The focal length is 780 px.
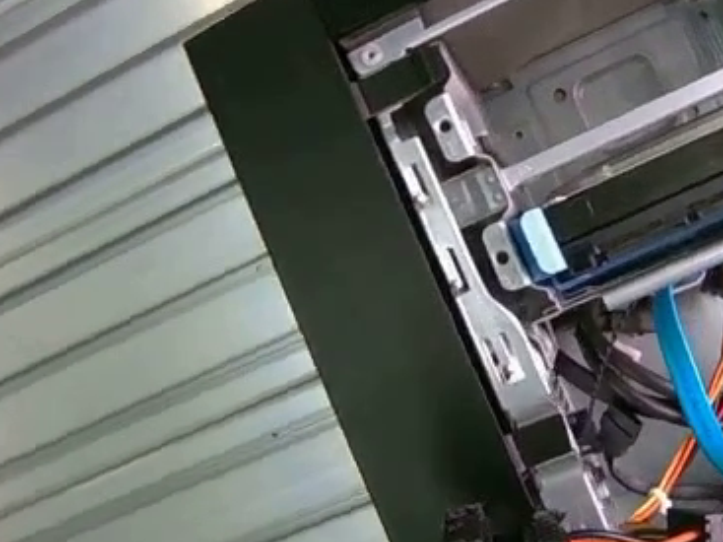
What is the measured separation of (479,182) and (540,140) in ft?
0.498

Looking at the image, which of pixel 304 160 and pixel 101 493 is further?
pixel 101 493

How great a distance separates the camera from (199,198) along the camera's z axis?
39.5 cm

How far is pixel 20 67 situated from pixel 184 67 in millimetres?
92

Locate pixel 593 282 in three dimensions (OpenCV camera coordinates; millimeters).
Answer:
(60, 3, 197)

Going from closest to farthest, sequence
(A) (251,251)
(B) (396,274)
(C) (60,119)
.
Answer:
1. (B) (396,274)
2. (A) (251,251)
3. (C) (60,119)

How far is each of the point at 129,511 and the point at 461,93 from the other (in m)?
0.298

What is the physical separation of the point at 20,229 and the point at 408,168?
300mm

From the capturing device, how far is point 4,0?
423 mm

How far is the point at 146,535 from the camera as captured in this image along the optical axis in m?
0.405

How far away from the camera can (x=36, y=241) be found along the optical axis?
16.61 inches

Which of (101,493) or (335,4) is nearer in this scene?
(335,4)

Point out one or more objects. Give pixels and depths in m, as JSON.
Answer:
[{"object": "disk", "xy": [712, 190], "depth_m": 0.183}]

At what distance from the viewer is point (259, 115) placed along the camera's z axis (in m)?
0.193

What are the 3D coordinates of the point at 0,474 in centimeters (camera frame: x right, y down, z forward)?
(-18.8, 10.6, 43.3)

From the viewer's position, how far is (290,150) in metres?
0.191

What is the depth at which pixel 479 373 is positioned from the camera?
7.26 inches

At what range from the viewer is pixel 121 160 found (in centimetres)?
40.7
